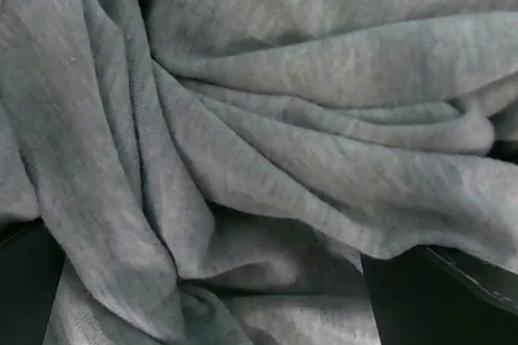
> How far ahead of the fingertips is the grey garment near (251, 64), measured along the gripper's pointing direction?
10mm
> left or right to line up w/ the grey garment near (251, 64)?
right
